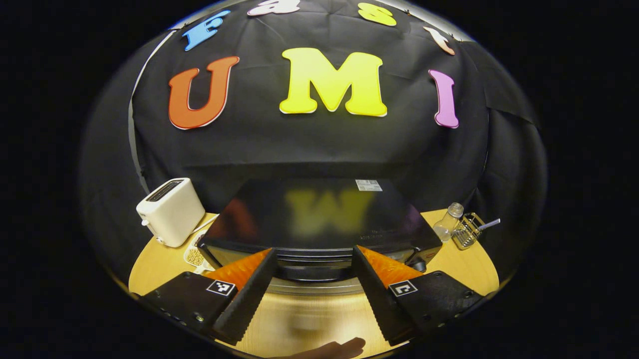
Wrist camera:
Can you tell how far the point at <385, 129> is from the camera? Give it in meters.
About 0.438m.
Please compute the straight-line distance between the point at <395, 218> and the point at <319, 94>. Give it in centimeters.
Roughly 41.0cm.
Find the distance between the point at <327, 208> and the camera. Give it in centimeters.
Roughly 21.9cm.
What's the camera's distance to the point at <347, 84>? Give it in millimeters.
Roughly 388mm from the viewpoint.
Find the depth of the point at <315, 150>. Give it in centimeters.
Looks like 45.1cm.
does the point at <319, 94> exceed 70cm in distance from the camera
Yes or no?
No.
